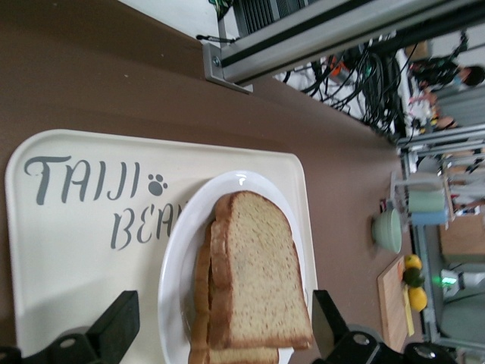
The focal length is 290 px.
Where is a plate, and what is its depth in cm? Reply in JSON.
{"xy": [176, 288], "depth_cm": 23.4}
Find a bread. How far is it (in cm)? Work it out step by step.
Position in the image: (258, 310)
Opposite edges: (261, 196), (261, 346)
Size in pixels = 346 - 196 = 150 px
True size ≈ 13.5 cm
Depth = focal length × true size / size in pixels = 290 × 13.5 / 150 = 26.1 cm
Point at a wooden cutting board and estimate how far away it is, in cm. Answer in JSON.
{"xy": [389, 280], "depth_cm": 84.0}
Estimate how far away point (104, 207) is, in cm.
21.5
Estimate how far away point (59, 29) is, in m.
0.205
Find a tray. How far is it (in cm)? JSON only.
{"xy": [96, 201], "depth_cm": 21.0}
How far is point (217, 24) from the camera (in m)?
0.364
